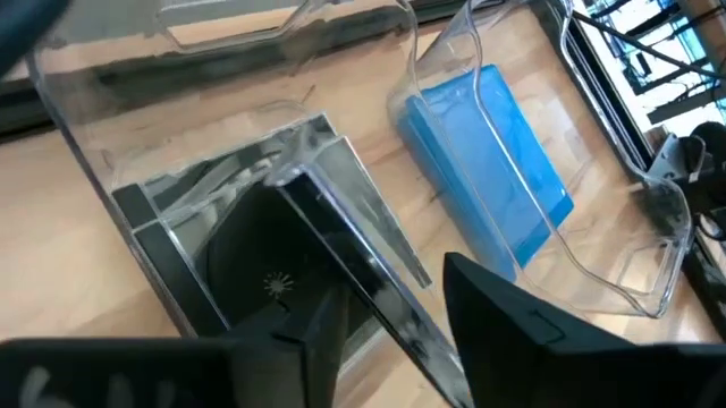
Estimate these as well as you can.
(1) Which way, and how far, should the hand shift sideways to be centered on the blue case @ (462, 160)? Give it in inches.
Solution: right: 3.0in
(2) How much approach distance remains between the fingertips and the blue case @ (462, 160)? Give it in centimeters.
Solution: ~23.3cm
